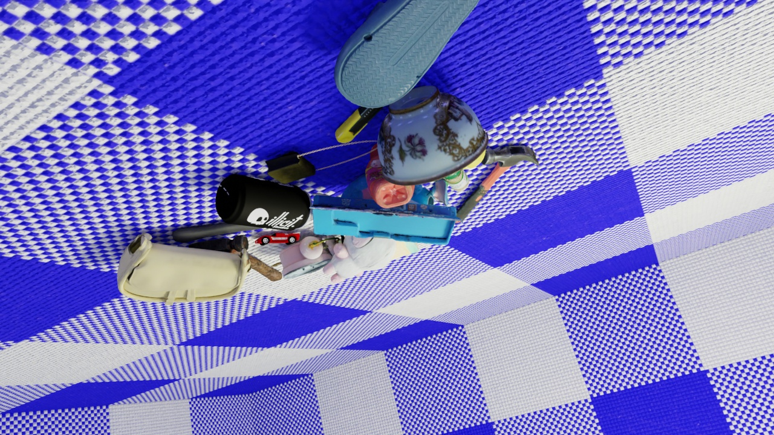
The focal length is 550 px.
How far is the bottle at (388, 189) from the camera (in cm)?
86.5
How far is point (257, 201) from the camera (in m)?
0.882
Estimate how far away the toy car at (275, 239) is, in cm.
115.3
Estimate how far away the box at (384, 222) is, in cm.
93.0
